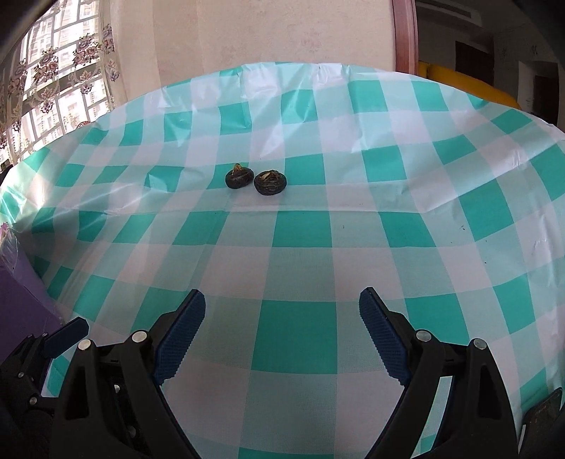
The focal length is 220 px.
Measured from the camera, the farther of point <287, 234> and the tabletop seen at <303, 353> is point <287, 234>.
Looking through the camera, point <231, 341> is about 0.139m away.
The distance between the lens and point <209, 222> is 0.240m.
Point <465, 211> is at a depth of 0.183m.
Measured point to point, point <465, 211> and the tabletop seen at <303, 353> are 0.226m apart.
The z-distance from the camera to point <127, 287> is 0.177m.
